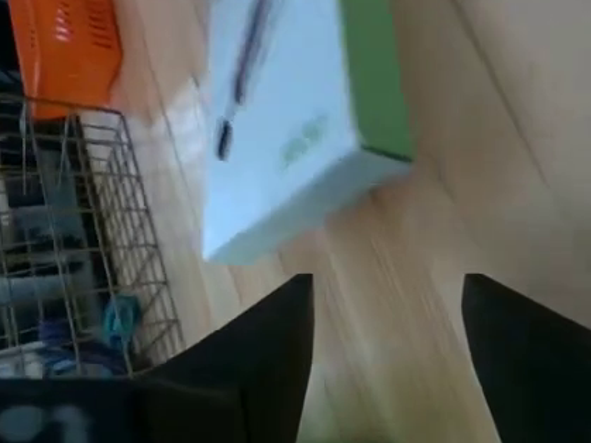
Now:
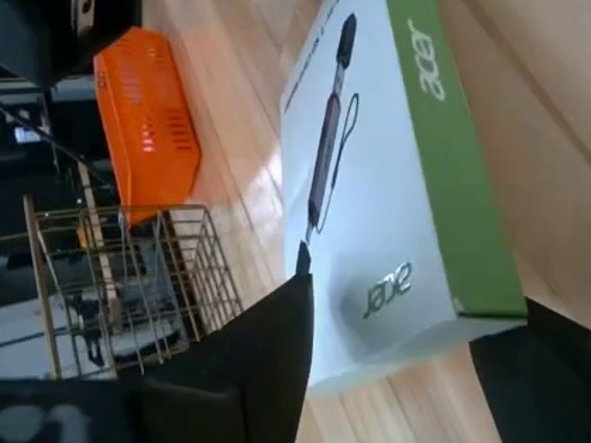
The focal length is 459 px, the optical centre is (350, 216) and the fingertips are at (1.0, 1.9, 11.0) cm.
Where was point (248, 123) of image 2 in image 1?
[181, 34]
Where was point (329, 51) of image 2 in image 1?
out of view
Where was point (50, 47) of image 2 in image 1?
out of view
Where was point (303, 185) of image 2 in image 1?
[231, 67]
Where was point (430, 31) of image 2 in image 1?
out of view
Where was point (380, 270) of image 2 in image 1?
[299, 124]
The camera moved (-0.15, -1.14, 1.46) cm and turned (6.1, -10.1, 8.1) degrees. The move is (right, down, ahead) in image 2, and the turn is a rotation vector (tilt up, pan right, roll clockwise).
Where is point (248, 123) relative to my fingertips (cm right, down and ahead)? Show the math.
Match in image 1: (181, 34)
Lens distortion: small
Without the rotation = (181, 34) rotated by (-6.1, 10.1, -8.1) degrees = (253, 114)
Disparity in y = 114 - 123 = -9 px, too small to triangulate
Estimated depth ≈ 26.4 cm
Right of the camera = (x - centre x) * depth / focal length = (248 - 350) * 26.4 / 459 = -5.9 cm
Down from the camera = (y - centre y) * depth / focal length = (123 - 216) * 26.4 / 459 = -5.3 cm
From the fingertips = (right, down, depth) - fingertips = (-5.9, -5.3, 26.4) - (1.0, 1.9, 11.0) = (-6.9, -7.2, 15.4) cm
Between the fingers? no
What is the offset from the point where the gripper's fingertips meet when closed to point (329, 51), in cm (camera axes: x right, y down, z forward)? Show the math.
Match in image 1: out of view, so can't triangulate
Estimated depth ≈ 14.2 cm
Right of the camera = (x - centre x) * depth / focal length = (329 - 350) * 14.2 / 459 = -0.6 cm
Down from the camera = (y - centre y) * depth / focal length = (51 - 216) * 14.2 / 459 = -5.1 cm
From the fingertips = (right, down, depth) - fingertips = (-0.6, -5.1, 14.2) - (1.0, 1.9, 11.0) = (-1.6, -7.0, 3.2) cm
Between the fingers? no
